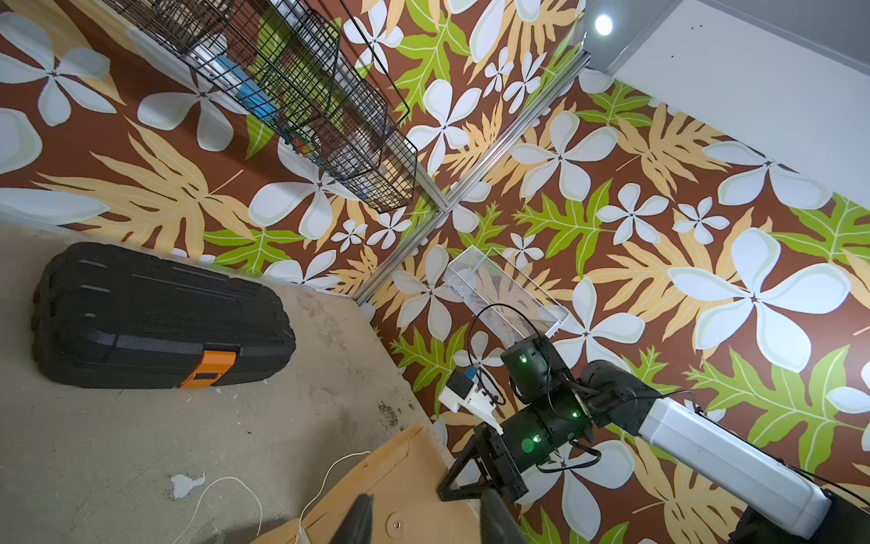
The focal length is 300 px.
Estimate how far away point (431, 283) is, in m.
0.890
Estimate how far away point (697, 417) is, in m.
0.363
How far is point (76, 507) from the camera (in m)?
0.228
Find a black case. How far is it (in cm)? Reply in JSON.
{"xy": [131, 312], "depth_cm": 29.1}
